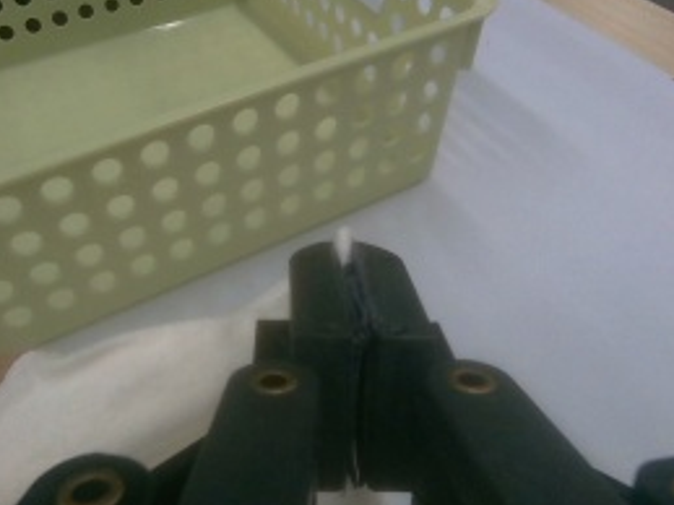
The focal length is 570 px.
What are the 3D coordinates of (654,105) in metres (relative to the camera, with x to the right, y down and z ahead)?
(0.160, -0.075, 0.299)

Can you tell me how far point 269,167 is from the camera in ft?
0.648

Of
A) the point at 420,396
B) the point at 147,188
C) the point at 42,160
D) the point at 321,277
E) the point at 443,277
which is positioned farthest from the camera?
the point at 443,277

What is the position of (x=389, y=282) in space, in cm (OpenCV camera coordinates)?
(0.8, 0.5, 9.5)

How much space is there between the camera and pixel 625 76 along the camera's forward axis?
12.44 inches

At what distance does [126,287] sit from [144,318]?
0.051ft

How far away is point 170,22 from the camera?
0.341 meters

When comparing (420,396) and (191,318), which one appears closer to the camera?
(420,396)

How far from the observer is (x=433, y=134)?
237mm

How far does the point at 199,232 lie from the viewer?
0.662ft

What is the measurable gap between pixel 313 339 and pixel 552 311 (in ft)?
0.530

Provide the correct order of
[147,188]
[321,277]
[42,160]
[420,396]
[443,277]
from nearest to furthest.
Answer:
[420,396] < [321,277] < [42,160] < [147,188] < [443,277]

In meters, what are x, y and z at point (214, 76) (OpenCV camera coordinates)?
(-0.068, -0.097, 0.307)

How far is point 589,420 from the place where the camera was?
0.190m

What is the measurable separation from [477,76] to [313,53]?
90 mm

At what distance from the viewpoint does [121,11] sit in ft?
1.053

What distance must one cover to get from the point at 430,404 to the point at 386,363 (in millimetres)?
11

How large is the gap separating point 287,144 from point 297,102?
17mm

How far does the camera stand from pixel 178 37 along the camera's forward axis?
0.331 meters

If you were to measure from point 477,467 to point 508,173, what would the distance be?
224 millimetres

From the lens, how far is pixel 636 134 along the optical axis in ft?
0.935

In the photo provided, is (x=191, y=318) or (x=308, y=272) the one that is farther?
(x=191, y=318)

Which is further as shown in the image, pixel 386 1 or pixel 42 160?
pixel 386 1
